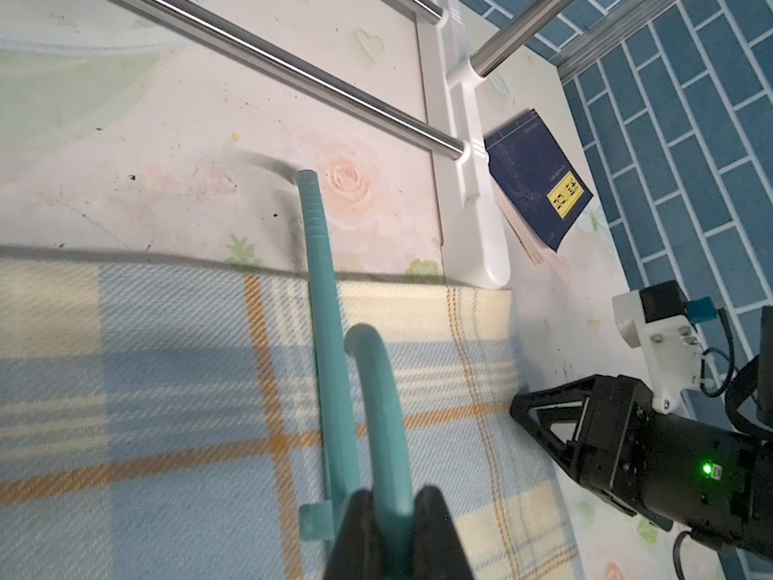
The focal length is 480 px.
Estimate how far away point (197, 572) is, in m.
0.199
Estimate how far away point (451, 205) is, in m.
0.410
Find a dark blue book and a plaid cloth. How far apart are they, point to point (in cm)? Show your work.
Dark blue book: pixel (535, 175), depth: about 54.8 cm
Plaid cloth: pixel (11, 439), depth: about 17.7 cm
Offset across the image: about 32.2 cm
Depth offset = 54.8 - 17.7 = 37.1 cm
Straight-line distance = sqrt(offset across the image^2 + depth offset^2) = sqrt(32.2^2 + 37.1^2) = 49.1 cm
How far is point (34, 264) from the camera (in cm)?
19.9
